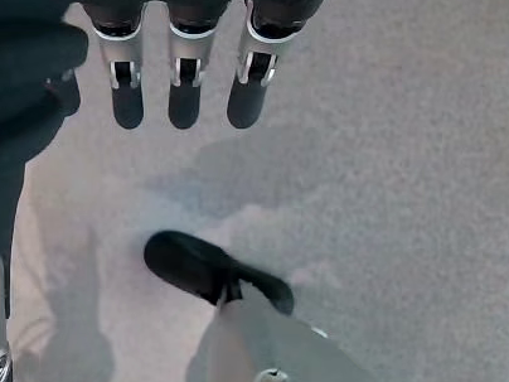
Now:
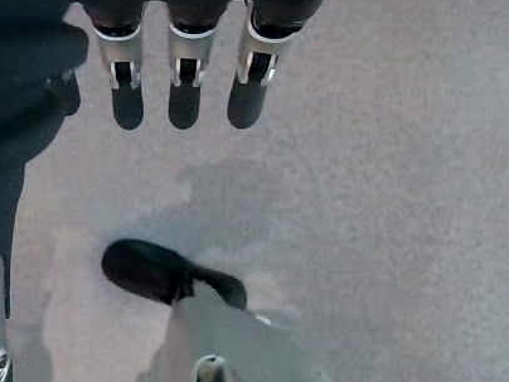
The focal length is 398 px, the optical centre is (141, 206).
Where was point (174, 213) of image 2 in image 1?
[218, 206]
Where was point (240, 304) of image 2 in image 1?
[287, 308]
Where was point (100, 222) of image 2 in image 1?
[140, 211]
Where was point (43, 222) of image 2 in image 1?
[83, 208]
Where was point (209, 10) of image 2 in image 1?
on the gripper
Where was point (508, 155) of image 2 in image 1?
out of view
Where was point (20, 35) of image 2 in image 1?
on the gripper
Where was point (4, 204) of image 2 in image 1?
on the gripper
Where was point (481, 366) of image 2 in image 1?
out of view
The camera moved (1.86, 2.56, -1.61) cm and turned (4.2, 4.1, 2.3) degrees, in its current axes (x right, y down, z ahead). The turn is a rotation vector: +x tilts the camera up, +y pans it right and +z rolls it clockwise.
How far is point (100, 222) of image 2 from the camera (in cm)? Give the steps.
Same point in image 1: (140, 211)
Lens distortion: small
With the camera's turn undone = (140, 211) rotated by (-4.2, -4.1, -2.3) degrees = (112, 241)
Parallax in y = 241 - 222 = 19 px
Pixels from centre = 241 - 206 = 35 px
Depth = (focal length · move down - pixels from centre · move ahead) / parallax = (398 · 2.56 - 35 · (-1.61)) / 19 = (1018.88 - (-56.35)) / 19 = 1075.23 / 19 = 56.6 cm
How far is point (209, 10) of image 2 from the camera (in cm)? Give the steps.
Same point in image 1: it moves with the camera, so can't triangulate
Estimated depth ≈ 17.8 cm
